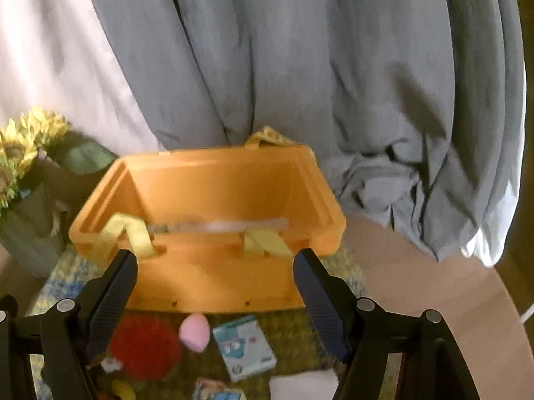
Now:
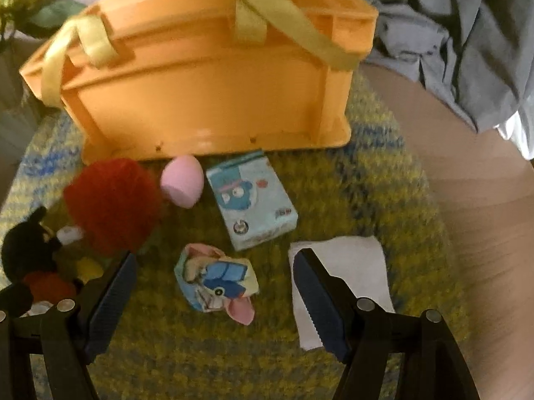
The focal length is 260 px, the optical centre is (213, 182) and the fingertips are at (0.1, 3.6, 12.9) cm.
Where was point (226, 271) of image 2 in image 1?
[227, 397]
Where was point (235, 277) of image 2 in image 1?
out of view
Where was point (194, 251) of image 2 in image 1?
[205, 384]
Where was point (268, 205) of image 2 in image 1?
[256, 355]
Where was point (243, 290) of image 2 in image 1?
out of view
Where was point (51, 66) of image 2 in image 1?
[101, 247]
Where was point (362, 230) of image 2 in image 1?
[324, 364]
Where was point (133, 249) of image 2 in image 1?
[158, 378]
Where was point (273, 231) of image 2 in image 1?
[259, 371]
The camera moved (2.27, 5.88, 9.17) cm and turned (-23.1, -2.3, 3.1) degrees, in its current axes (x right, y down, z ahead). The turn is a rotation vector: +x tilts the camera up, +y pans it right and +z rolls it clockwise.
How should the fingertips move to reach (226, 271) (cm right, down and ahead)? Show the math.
Match in image 1: (227, 397)
Lens distortion: too large to triangulate
Depth by eye: about 14.9 cm
Right of the camera: about 0.8 cm
Down from the camera: about 5.3 cm
Offset = (right, down, depth) - fingertips = (0.8, 5.3, 14.9) - (0.1, 3.6, 12.9) = (0.7, 1.7, 2.0) cm
Between the fingers? no
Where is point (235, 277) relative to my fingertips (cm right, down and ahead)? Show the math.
Match in image 1: out of view, so can't triangulate
Depth by eye: about 14.8 cm
Right of the camera: about 1.3 cm
Down from the camera: about 5.7 cm
Offset = (right, down, depth) - fingertips = (1.3, 5.7, 14.8) - (0.1, 3.6, 12.9) = (1.2, 2.1, 1.9) cm
Between the fingers? no
